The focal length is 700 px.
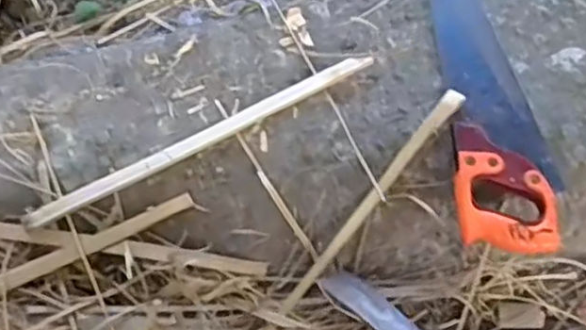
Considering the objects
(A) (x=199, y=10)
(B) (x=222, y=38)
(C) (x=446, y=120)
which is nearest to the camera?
(C) (x=446, y=120)

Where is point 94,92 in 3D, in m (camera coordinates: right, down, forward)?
(-0.253, -0.093, 0.920)

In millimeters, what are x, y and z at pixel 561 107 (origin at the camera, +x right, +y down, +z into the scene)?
(338, -72, 865)

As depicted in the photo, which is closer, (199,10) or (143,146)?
(143,146)

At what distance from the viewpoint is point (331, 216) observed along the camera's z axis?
2.791ft

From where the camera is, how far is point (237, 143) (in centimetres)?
86.6

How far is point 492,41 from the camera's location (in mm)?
905

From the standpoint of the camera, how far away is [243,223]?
87.7 centimetres

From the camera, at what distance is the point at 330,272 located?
86.2 centimetres

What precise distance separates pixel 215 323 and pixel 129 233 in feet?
0.50

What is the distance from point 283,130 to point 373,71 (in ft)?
0.47

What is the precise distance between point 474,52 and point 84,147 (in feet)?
1.67

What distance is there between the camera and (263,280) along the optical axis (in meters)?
0.88

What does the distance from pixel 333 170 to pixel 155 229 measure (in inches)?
9.13

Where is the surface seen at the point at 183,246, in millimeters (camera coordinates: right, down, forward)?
(-135, 100, 878)

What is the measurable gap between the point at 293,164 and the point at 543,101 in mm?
325

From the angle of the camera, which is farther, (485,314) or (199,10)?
(199,10)

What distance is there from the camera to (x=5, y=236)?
0.87m

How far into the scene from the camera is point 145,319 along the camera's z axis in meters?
0.86

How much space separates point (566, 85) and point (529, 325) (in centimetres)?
30.7

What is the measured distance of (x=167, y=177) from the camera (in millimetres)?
872

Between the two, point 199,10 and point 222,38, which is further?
point 199,10

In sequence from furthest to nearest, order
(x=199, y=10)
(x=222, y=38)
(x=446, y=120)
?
1. (x=199, y=10)
2. (x=222, y=38)
3. (x=446, y=120)
